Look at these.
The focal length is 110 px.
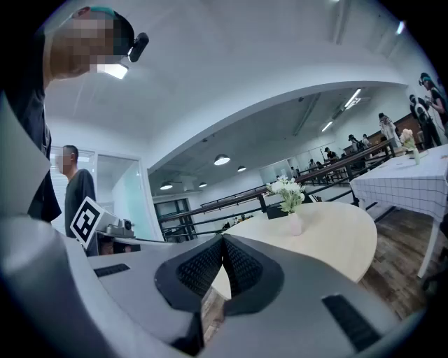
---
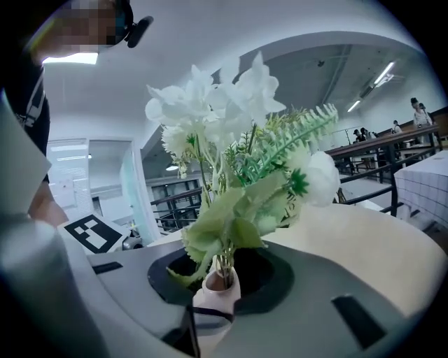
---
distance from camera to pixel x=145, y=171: 3.6 meters
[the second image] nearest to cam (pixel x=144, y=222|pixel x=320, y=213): pixel x=320, y=213
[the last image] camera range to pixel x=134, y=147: 1.7 meters
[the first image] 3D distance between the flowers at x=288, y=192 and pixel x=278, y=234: 0.3 meters
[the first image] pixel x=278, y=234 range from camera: 0.5 meters
